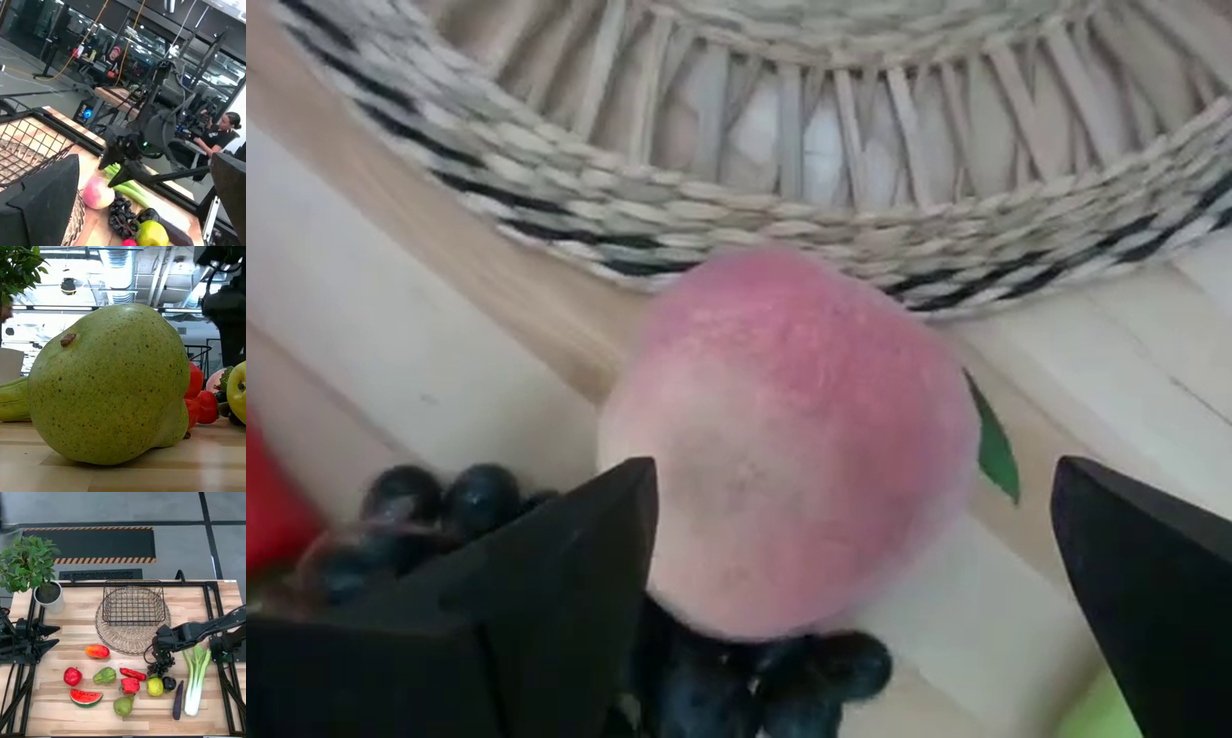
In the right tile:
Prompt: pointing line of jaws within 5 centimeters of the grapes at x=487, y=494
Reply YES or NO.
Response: NO

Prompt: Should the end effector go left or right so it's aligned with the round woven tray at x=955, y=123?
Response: Right!

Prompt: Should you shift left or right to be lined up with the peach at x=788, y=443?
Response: I'd say left.

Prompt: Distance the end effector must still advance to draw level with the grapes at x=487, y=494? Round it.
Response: About 4 centimeters.

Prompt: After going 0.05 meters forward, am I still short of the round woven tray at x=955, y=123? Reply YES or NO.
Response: YES

